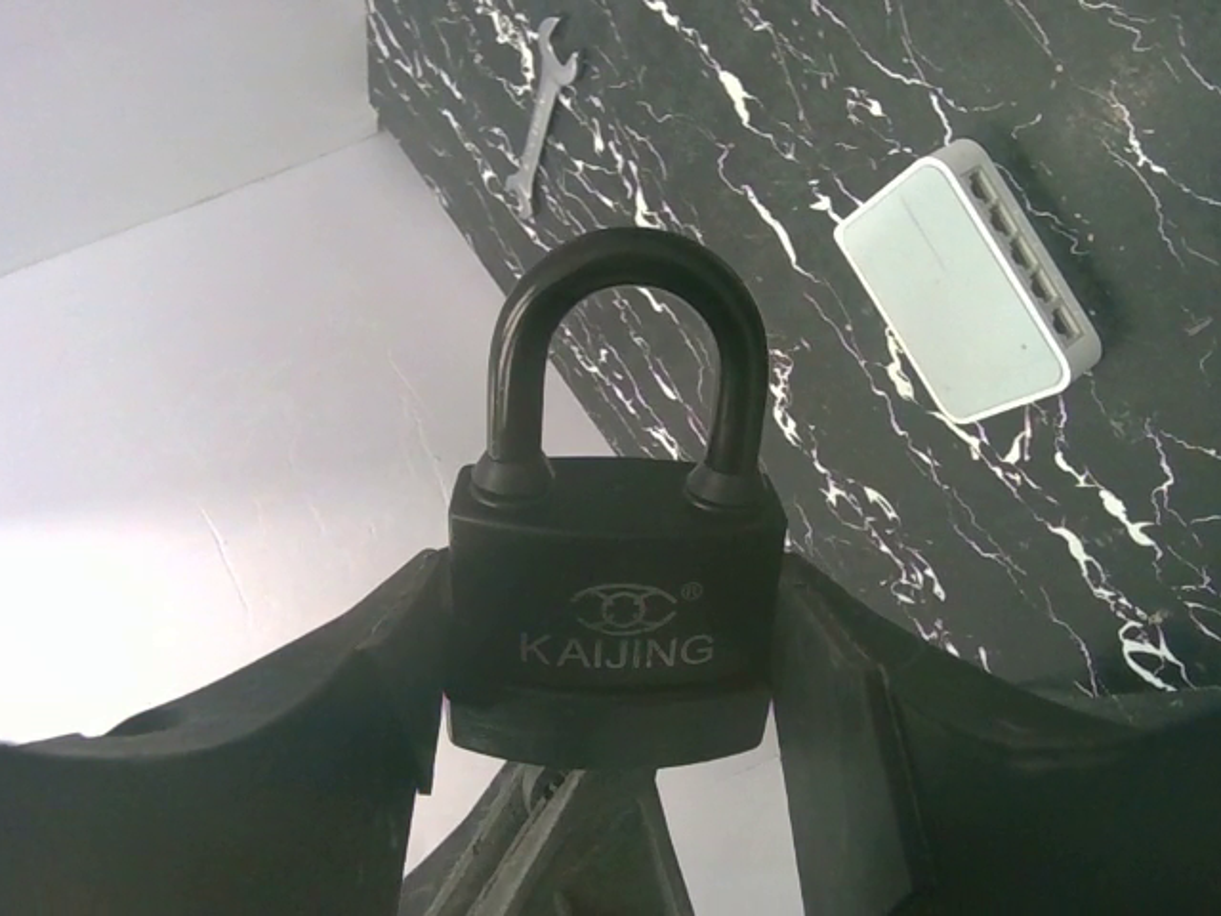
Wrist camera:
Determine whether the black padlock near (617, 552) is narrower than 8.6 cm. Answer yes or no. yes
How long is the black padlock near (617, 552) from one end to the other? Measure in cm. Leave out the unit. 8.7
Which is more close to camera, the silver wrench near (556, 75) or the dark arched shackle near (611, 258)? dark arched shackle
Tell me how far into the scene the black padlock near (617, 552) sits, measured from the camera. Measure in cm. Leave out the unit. 12.5
